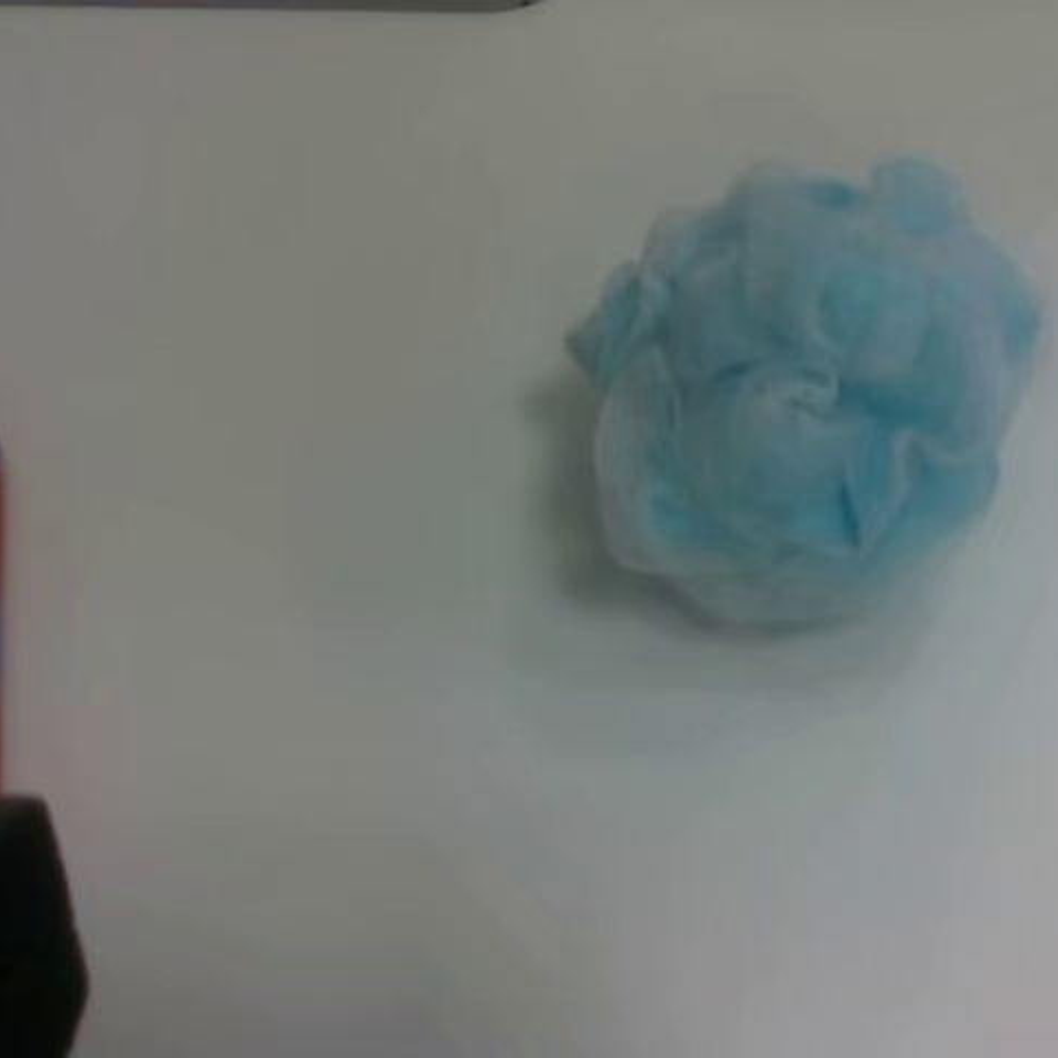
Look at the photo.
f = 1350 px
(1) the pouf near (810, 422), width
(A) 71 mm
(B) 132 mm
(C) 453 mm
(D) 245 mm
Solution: (B) 132 mm
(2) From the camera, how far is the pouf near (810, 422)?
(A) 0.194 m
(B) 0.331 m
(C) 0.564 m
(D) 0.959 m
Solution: (B) 0.331 m
